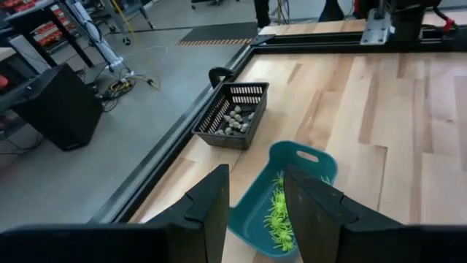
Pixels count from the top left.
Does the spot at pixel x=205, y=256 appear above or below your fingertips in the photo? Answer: below
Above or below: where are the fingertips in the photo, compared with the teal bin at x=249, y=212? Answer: above
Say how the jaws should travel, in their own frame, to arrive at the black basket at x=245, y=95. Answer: right by 1.0cm, then down by 4.3cm, then forward by 42.2cm
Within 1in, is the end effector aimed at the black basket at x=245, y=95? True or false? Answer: false
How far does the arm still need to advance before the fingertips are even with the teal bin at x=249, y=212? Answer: 18.6cm
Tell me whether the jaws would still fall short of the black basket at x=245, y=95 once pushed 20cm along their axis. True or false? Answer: true
